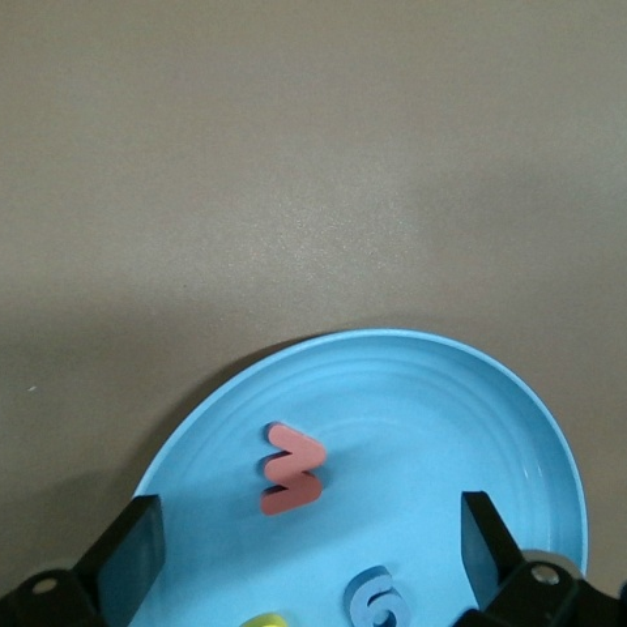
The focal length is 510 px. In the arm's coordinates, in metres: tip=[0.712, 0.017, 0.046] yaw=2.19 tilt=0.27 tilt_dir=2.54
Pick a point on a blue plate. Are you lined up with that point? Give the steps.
Blue plate: at (419, 418)
Where the gripper would land: (292, 462)
Error right in the image ≈ 0.057 m
Error up in the image ≈ 0.013 m
Image right, in the arm's axes = (cos(yaw), sin(yaw)) = (cos(2.19), sin(2.19)) = (-0.580, 0.814)
Image up, in the arm's axes = (-sin(yaw), cos(yaw)) = (-0.814, -0.580)
Move = error right × image right + error up × image up = 0.057 × (-0.580, 0.814) + 0.013 × (-0.814, -0.580) = (-0.044, 0.039) m
Target = tip + move = (0.712, 0.017) + (-0.044, 0.039) = (0.668, 0.056) m
Length of the move = √((-0.044)² + 0.039²) = 0.059 m
Lined up (within 0.02 m)? 0.059 ≥ 0.02, so no
